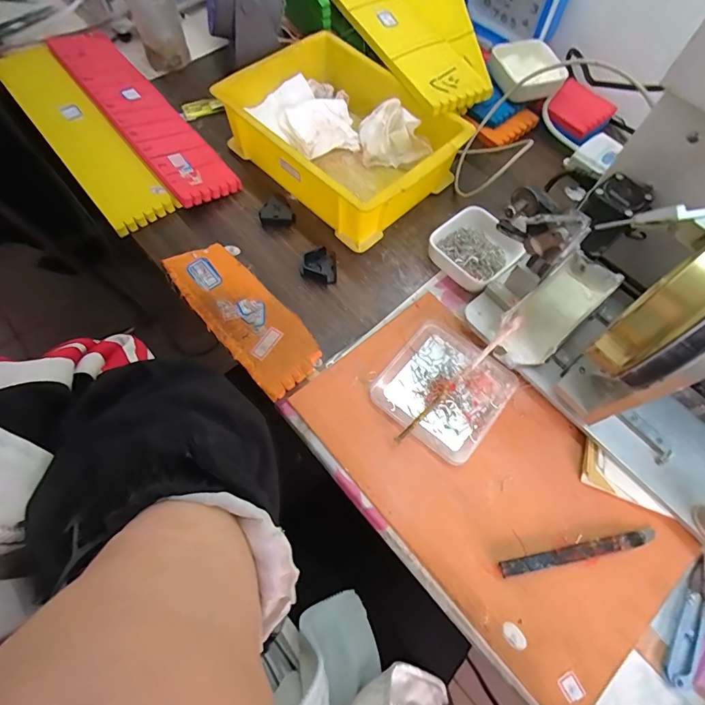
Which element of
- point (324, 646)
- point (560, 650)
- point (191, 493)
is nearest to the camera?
point (191, 493)

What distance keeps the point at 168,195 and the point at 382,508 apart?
1.335ft

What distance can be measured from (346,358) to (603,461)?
24.6cm

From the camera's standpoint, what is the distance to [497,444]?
36.9 cm

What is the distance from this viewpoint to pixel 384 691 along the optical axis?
0.326 m

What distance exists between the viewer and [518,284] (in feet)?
1.286

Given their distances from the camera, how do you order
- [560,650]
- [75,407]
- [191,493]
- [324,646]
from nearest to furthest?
1. [191,493]
2. [75,407]
3. [560,650]
4. [324,646]

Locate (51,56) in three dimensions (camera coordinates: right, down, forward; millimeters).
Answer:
(-424, -416, 581)

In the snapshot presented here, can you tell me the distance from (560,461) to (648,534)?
8.6 centimetres

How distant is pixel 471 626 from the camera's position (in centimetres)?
31.6

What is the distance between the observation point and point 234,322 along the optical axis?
407mm

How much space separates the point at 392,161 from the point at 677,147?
0.930 feet

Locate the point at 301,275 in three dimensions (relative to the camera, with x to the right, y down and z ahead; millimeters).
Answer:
(-54, -82, 442)

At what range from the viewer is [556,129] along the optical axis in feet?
1.769

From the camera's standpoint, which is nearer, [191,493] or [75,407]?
[191,493]

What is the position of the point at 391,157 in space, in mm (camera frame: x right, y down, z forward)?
(47, -237, 502)

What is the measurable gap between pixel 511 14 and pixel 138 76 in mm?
522

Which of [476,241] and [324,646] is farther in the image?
[476,241]

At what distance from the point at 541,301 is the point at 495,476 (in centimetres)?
17.7

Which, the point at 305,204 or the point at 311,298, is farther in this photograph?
the point at 305,204

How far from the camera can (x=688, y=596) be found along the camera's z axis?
1.071 ft

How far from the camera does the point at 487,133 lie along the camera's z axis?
1.750ft

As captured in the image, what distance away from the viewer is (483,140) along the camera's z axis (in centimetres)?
53.4
